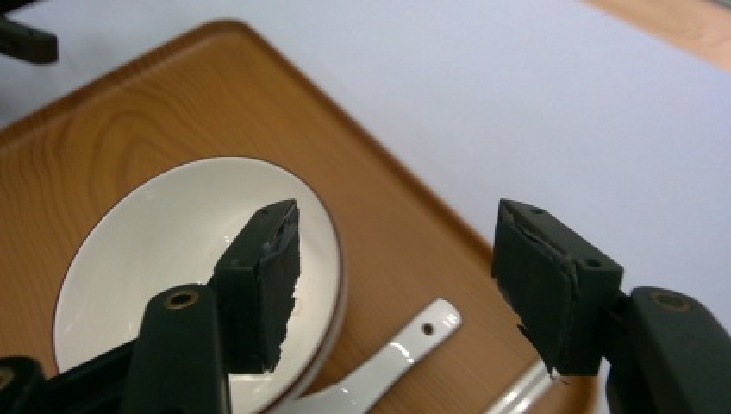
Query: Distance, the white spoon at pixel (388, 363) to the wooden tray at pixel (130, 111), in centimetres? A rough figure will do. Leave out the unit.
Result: 27
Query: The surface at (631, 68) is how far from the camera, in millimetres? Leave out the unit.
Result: 269
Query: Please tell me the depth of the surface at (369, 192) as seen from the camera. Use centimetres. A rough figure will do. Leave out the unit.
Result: 23
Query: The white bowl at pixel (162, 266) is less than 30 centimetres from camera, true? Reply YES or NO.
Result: YES.
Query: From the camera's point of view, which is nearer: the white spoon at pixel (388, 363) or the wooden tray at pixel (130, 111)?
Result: white spoon
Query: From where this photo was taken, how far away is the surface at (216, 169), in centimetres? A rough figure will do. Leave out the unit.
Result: 17
